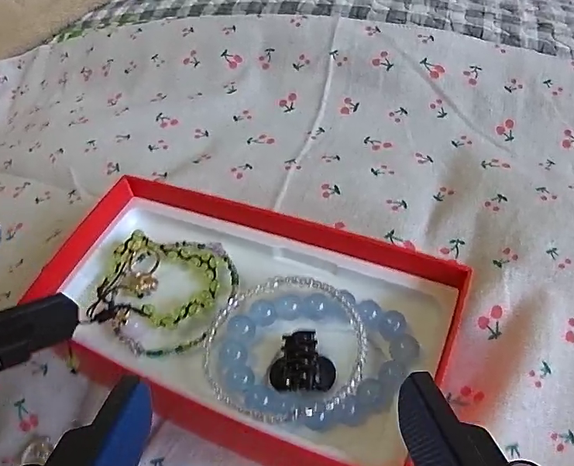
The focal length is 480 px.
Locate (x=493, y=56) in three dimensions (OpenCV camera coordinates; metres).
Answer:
(0.151, -0.131, 0.311)

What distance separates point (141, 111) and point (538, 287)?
0.995ft

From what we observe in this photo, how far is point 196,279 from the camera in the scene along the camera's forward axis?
0.700 feet

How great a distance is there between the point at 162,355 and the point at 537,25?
381 millimetres

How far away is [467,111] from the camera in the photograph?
1.013 ft

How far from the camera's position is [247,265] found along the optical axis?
21.8cm

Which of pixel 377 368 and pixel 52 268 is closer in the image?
pixel 377 368

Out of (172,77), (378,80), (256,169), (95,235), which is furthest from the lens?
(172,77)

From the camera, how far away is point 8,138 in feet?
1.295

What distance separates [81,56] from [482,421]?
45.7cm

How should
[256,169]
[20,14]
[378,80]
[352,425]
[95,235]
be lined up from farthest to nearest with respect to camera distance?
[20,14], [378,80], [256,169], [95,235], [352,425]

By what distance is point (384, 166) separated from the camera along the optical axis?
29.2 cm

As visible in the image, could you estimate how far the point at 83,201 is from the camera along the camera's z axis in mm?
311

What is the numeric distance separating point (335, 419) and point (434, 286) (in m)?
0.070

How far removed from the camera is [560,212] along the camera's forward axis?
0.773 feet

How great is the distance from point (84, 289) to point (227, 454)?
10.3 cm

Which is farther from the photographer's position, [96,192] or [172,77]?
[172,77]

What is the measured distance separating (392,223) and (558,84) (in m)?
0.172

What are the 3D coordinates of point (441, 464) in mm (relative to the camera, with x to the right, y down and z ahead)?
(31, 45, 82)

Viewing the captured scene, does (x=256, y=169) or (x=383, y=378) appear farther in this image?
(x=256, y=169)

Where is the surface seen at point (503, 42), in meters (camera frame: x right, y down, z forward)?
(0.168, -0.149, 0.323)

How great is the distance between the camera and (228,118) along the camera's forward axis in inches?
13.57

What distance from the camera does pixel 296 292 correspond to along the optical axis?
0.661 ft
